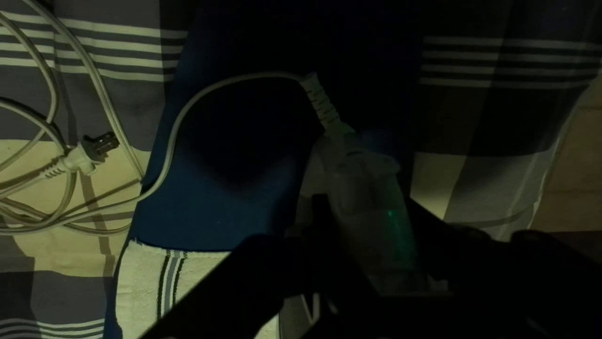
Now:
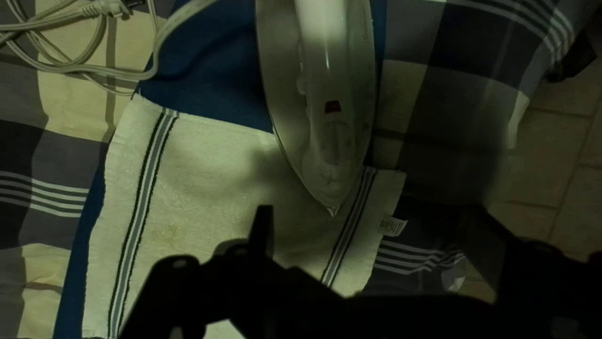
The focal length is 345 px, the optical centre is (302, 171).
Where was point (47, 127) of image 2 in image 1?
[36, 267]
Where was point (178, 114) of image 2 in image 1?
[185, 254]
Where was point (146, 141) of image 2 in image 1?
[155, 284]
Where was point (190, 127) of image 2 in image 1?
[202, 264]
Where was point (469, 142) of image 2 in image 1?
[509, 215]
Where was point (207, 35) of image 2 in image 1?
[203, 170]
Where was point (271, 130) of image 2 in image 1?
hidden
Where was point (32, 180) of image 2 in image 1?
[37, 322]
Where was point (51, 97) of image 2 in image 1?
[32, 245]
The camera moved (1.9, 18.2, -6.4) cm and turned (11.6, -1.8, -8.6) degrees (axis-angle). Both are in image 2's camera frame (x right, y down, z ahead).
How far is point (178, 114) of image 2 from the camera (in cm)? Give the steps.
Same point in image 1: (185, 254)
Lens distortion: small
Corrected for the turn = (185, 254) rotated by (-11.6, 1.8, 8.6) degrees = (172, 312)
Disparity in y = 312 - 114 = 198 px
Pixels from centre = 312 - 171 = 141 px
Depth = (focal length * move down - pixels from centre * move ahead) / disparity = (345 * 18.2 - 141 * (-6.4)) / 198 = (6279 - (-902.4)) / 198 = 7181.4 / 198 = 36.3 cm
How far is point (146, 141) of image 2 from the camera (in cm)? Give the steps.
Same point in image 1: (155, 284)
Lens distortion: small
Corrected for the turn = (155, 284) rotated by (-11.6, 1.8, 8.6) degrees = (134, 340)
Disparity in y = 340 - 141 = 199 px
Pixels from centre = 340 - 171 = 169 px
Depth = (focal length * move down - pixels from centre * move ahead) / disparity = (345 * 18.2 - 169 * (-6.4)) / 199 = (6279 - (-1081.6)) / 199 = 7360.6 / 199 = 37.0 cm
